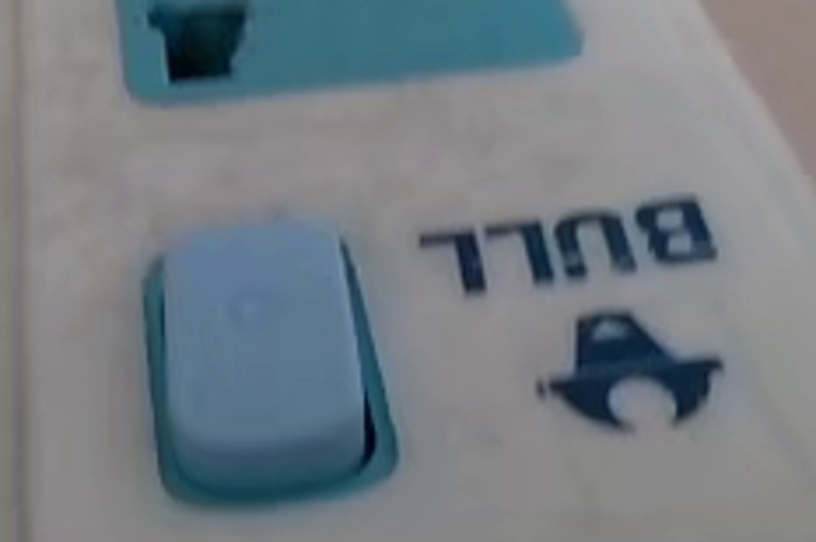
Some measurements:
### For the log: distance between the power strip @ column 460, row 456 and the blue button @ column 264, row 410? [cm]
1.0 centimetres

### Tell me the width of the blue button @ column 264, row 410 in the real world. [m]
0.010 metres

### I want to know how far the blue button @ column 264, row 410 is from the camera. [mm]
68 millimetres

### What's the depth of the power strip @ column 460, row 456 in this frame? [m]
0.068 metres

